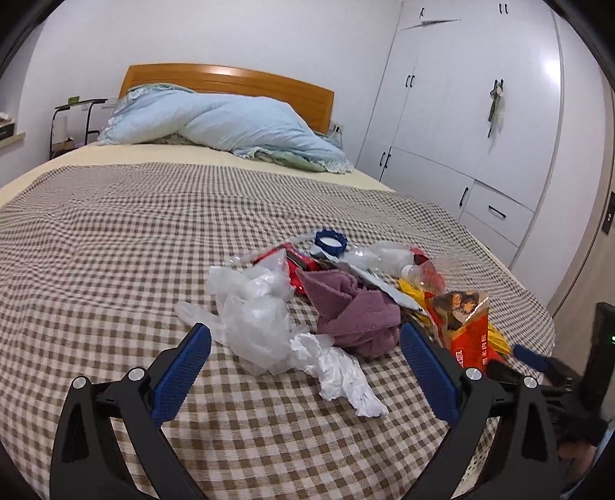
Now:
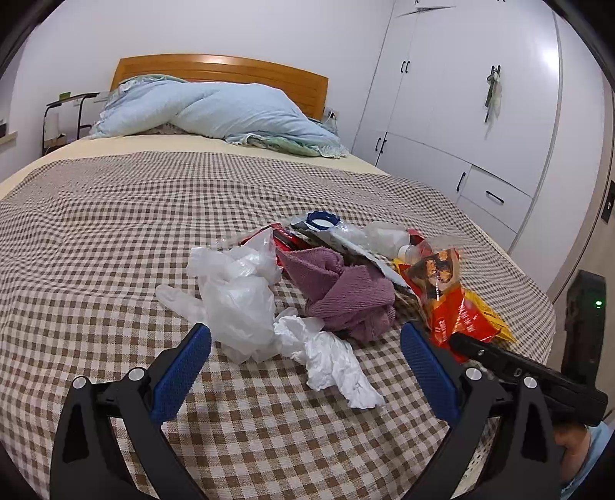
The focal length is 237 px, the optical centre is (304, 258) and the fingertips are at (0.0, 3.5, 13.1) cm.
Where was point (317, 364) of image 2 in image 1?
[328, 377]
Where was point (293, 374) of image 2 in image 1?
[305, 386]
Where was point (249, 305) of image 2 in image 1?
[268, 324]
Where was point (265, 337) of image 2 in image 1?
[282, 352]
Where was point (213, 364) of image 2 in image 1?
[232, 377]
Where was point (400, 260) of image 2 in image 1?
[404, 280]
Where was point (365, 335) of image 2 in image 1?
[371, 352]
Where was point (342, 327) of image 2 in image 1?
[351, 344]
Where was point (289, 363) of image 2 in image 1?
[302, 375]
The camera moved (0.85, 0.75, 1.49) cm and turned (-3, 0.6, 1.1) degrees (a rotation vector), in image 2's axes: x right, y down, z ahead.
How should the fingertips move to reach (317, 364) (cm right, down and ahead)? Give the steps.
In image 1: (328, 377)
Lens distortion: too large to triangulate
Depth by eye ~ 12.8 cm
Right of the camera ~ 0.8 cm
Down from the camera ~ 6.1 cm
From the fingertips = (right, down, depth) - fingertips = (0.8, 6.1, 12.8) - (0.0, 3.5, 13.1) = (0.8, 2.6, -0.3) cm
Is that point where the fingertips would close? no
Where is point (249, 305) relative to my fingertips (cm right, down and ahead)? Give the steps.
In image 1: (268, 324)
Lens distortion: small
Without the rotation = (268, 324) rotated by (3, -0.6, -1.1) degrees = (267, 312)
Disparity in x = 267 - 249 = 18 px
Pixels from centre = 267 - 304 = -37 px
Depth = (focal length * move right - pixels from centre * move ahead) / disparity = (237 * 0.85 - (-37) * 1.49) / 18 = (201.45 - (-55.13)) / 18 = 256.58 / 18 = 14.3 cm
Right of the camera = (x - centre x) * depth / focal length = (249 - 304) * 14.3 / 237 = -3.3 cm
Down from the camera = (y - centre y) * depth / focal length = (305 - 258) * 14.3 / 237 = 2.8 cm
From the fingertips = (right, down, depth) - fingertips = (-3.3, 2.8, 14.3) - (0.0, 3.5, 13.1) = (-3.3, -0.7, 1.2) cm
Is that point where the fingertips would close? maybe
